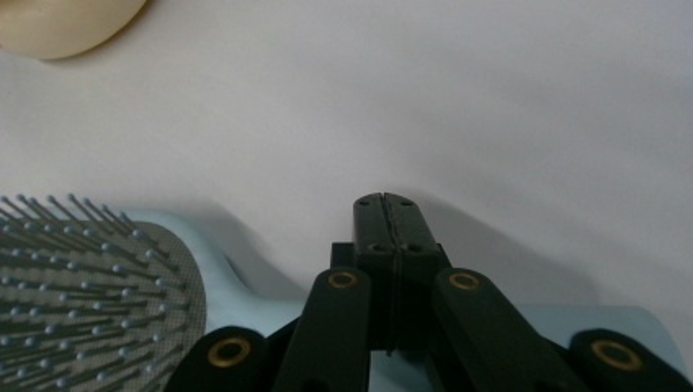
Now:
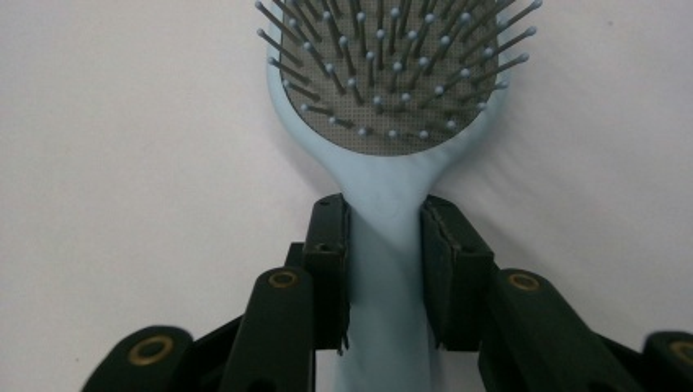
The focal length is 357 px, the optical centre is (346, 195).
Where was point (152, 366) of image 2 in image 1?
on the gripper
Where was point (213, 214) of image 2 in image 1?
out of view
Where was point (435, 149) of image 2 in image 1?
moved
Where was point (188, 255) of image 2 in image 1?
out of view
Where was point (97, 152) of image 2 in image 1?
out of view
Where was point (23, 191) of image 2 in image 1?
out of view
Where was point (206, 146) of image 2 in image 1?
out of view
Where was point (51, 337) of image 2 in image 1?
out of view
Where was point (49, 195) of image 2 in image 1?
out of view
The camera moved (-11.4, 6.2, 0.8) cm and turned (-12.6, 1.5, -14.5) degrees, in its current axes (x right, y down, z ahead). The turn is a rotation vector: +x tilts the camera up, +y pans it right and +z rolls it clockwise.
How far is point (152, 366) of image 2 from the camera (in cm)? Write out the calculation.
In image 1: it moves with the camera, so can't triangulate
Depth by eye ~ 5.0 cm
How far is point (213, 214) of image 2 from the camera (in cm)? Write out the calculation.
In image 1: out of view, so can't triangulate
Depth by eye ~ 12.3 cm
